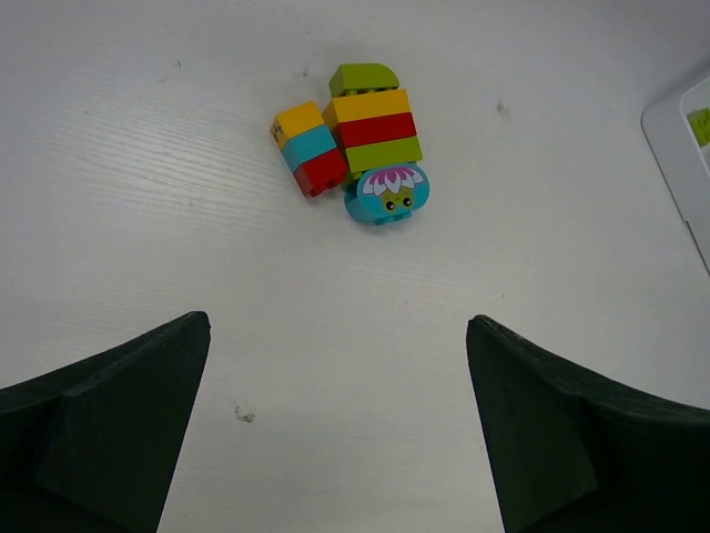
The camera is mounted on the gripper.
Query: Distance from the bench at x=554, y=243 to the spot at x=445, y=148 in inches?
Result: 5.8 in.
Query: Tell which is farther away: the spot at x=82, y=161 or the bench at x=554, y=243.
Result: The bench at x=554, y=243.
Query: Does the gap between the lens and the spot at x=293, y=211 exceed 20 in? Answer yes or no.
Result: No.
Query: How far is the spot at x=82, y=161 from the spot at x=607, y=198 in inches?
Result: 18.9 in.
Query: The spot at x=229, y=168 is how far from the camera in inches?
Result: 12.8 in.
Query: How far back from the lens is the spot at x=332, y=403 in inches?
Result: 13.6 in.
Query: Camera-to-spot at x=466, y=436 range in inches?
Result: 15.2 in.
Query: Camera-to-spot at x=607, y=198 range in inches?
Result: 17.7 in.
